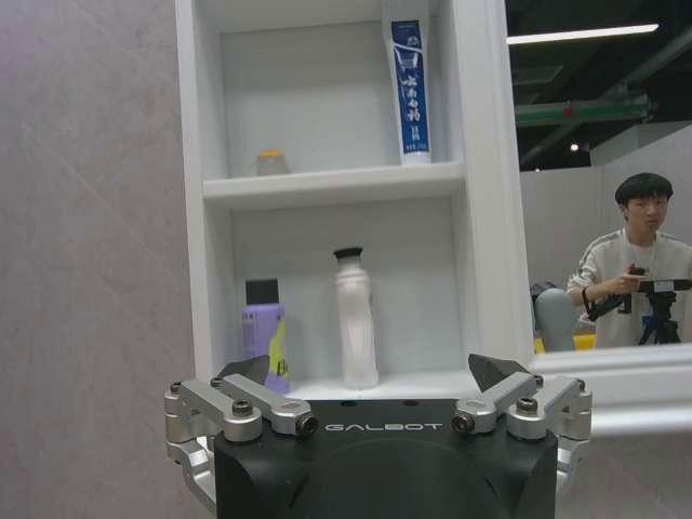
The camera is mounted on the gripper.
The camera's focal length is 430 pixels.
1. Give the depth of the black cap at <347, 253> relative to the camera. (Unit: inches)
Close to 17.8in.
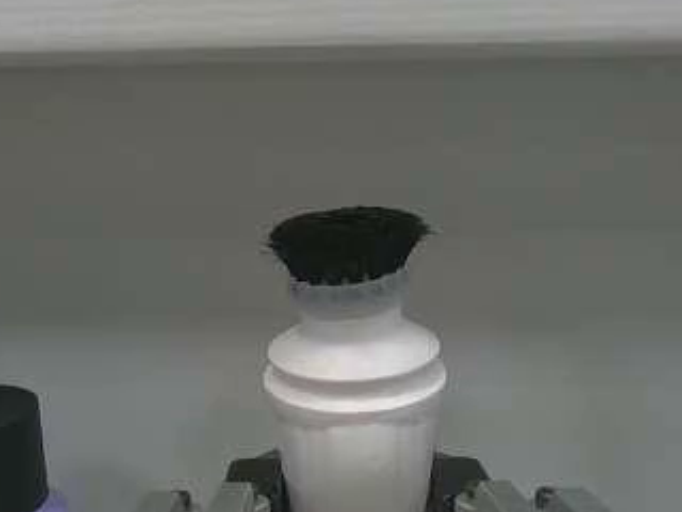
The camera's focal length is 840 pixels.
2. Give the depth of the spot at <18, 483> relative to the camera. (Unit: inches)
Close to 8.0in.
